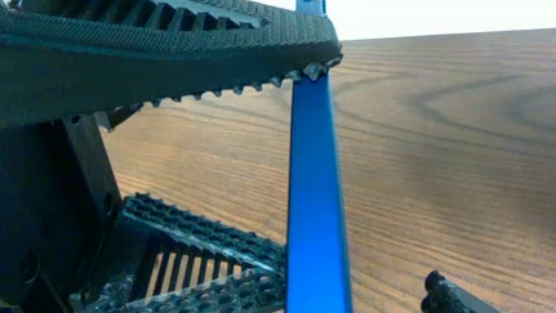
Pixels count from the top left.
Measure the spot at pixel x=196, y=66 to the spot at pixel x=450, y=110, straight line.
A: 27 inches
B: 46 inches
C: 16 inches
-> C
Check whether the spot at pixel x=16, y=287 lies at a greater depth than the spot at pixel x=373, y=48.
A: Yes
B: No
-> B
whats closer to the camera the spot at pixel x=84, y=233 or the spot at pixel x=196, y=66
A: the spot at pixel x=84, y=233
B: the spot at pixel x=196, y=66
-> B
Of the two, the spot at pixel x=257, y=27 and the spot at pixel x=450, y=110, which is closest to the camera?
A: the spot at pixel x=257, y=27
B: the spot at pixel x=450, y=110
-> A
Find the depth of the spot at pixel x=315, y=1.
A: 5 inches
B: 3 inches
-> A
